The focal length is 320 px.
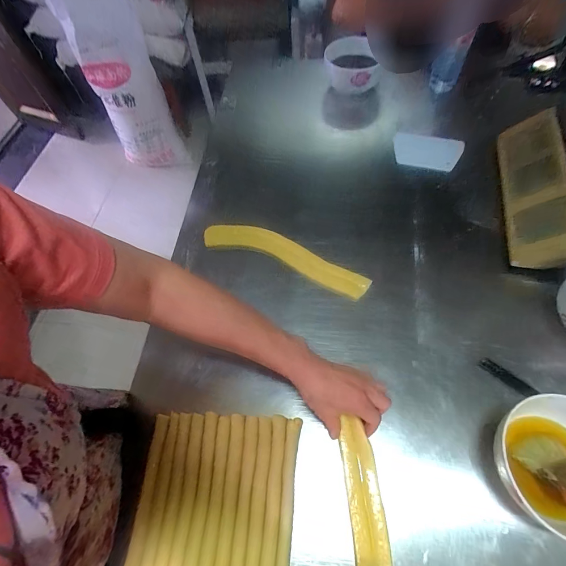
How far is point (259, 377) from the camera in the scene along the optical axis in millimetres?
483

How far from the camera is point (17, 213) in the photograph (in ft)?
0.773

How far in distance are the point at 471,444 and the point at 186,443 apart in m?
0.392

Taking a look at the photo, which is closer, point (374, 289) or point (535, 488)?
point (535, 488)

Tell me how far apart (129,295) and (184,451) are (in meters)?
0.249

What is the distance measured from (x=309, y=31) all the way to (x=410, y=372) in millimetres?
1649

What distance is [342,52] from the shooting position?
2.763 ft

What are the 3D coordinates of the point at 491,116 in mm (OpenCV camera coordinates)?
(587, -467, 915)

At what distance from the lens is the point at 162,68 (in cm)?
196.8

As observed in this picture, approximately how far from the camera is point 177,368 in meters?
0.496

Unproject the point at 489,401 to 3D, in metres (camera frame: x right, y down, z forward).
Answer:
(0.294, 0.169, 0.452)

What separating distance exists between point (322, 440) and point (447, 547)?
0.189 metres

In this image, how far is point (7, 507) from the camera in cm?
18.9

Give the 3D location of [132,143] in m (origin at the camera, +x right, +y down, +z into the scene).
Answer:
(-0.881, -0.818, 1.926)

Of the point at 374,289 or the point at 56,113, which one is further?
the point at 56,113

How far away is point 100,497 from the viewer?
0.348 metres

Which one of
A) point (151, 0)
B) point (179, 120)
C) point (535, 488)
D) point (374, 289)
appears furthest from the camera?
point (179, 120)

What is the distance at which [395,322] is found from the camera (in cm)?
51.9

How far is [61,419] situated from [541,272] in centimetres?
71.2

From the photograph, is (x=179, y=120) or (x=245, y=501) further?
(x=179, y=120)

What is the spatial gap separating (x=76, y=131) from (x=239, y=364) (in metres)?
2.543

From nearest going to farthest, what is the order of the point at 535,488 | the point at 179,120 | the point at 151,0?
the point at 535,488 < the point at 151,0 < the point at 179,120

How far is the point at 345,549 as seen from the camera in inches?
15.10
